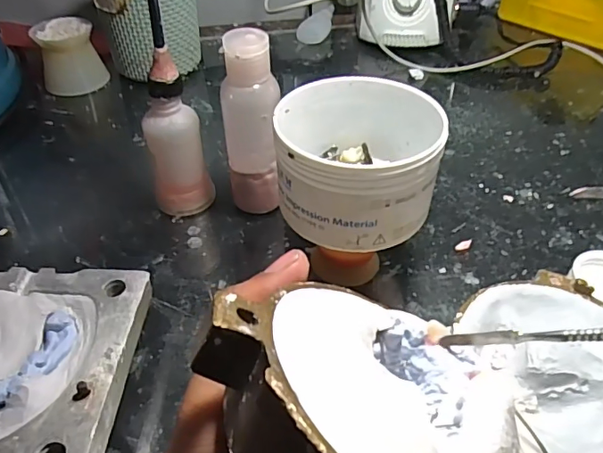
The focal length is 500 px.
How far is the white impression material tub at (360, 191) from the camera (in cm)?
28.7
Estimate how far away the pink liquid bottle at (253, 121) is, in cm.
33.1
